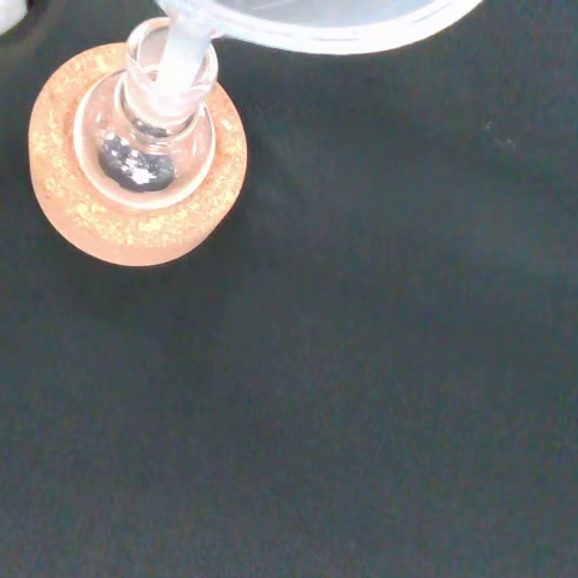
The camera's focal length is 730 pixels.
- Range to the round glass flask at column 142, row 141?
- Roughly 24 centimeters.
